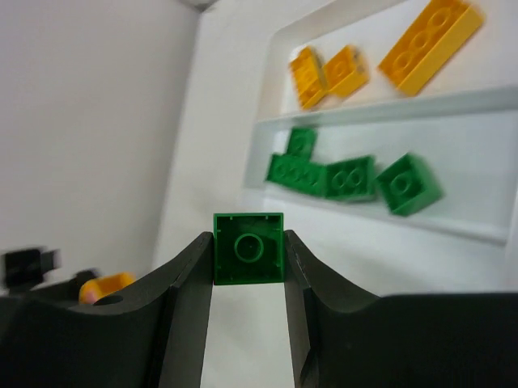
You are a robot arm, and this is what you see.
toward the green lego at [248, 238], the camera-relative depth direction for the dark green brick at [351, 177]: closer
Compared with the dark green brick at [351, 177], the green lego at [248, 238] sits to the left in the photo.
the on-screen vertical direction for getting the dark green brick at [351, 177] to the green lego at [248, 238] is down
